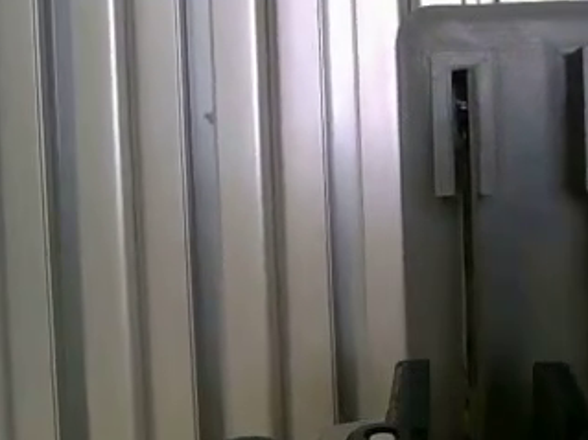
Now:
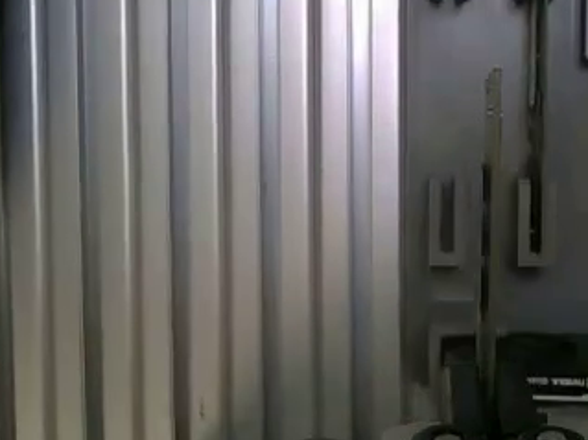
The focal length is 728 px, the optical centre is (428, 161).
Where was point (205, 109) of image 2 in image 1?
[114, 345]
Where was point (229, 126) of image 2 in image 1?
[151, 368]
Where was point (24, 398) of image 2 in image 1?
out of view
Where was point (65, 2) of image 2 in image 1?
out of view
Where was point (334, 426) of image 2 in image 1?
out of view
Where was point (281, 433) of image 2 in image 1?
out of view
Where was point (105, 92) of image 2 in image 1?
out of view
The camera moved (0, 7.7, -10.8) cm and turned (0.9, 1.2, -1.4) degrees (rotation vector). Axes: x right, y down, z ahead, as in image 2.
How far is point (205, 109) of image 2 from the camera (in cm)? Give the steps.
In image 1: (114, 345)
Lens distortion: small
Without the rotation = (114, 345) rotated by (-0.9, -1.2, 1.4) degrees = (90, 351)
Disparity in y = 351 - 109 = 242 px
Pixels from centre = 351 - 161 = 190 px
Depth = (focal length × move down - pixels from centre × move ahead) / disparity = (728 × 7.7 - 190 × (-10.8)) / 242 = (5605.6 - (-2052)) / 242 = 7657.6 / 242 = 31.6 cm
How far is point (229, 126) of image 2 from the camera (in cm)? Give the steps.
In image 1: (151, 368)
Lens distortion: small
Without the rotation = (151, 368) rotated by (-0.9, -1.2, 1.4) degrees = (127, 375)
Disparity in y = 375 - 126 = 249 px
Pixels from centre = 375 - 161 = 214 px
Depth = (focal length × move down - pixels from centre × move ahead) / disparity = (728 × 7.7 - 214 × (-10.8)) / 249 = (5605.6 - (-2311.2)) / 249 = 7916.8 / 249 = 31.8 cm
